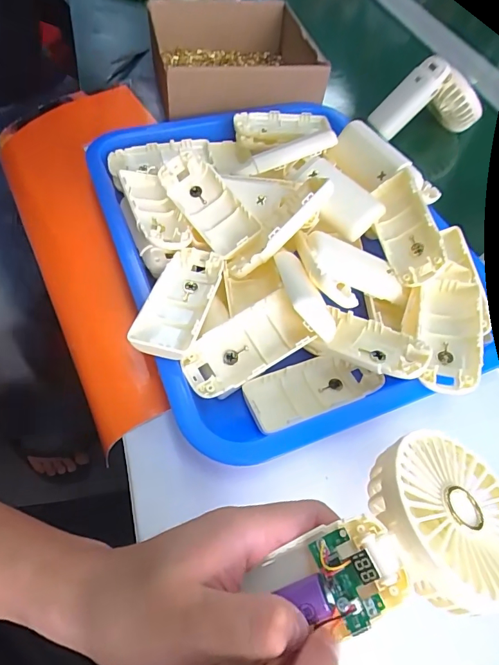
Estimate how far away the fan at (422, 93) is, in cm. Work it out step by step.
Edge pixels: (457, 69), (386, 140)
Real size ≈ 12.7 cm
Size in the image = √((457 − 386)² + (140 − 69)²) = 100 px
Focal length ≈ 430 px
Distance from the camera = focal length × real size ÷ size in the image = 430 × 12.7 ÷ 100 = 54.6 cm
